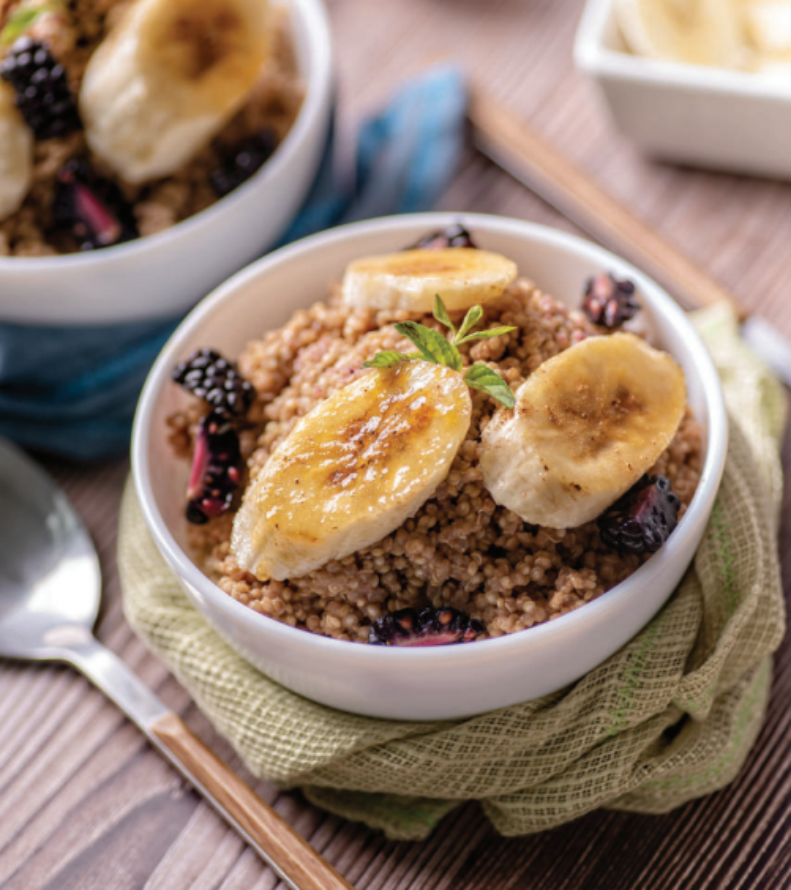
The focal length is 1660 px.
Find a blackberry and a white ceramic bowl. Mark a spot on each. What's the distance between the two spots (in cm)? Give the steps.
Blackberry: pixel (425, 627), depth: about 34.9 cm
White ceramic bowl: pixel (450, 663), depth: about 34.1 cm
Gap in the image plane: about 0.8 cm
Depth gap = 34.9 - 34.1 = 0.8 cm
Straight-line distance = sqrt(gap in the image plane^2 + depth gap^2) = sqrt(0.8^2 + 0.8^2) = 1.1 cm
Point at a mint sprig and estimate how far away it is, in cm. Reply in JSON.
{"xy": [449, 351], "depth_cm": 35.2}
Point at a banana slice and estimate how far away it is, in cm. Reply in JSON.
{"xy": [351, 469], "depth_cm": 34.6}
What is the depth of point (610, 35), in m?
0.51
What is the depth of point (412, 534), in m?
0.35
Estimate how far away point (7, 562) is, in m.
0.43
